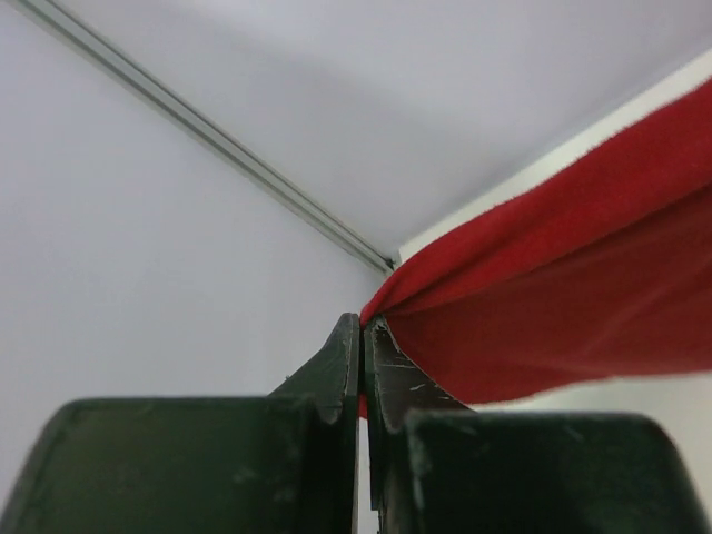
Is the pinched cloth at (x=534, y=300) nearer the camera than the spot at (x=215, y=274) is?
Yes.
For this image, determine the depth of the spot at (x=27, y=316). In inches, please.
That's 13.4 inches.
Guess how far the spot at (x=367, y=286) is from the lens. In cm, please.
It's about 84.4 centimetres away.
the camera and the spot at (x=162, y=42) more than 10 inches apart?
Yes.
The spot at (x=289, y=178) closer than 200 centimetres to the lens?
Yes.
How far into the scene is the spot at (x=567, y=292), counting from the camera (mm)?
The depth is 141 millimetres.
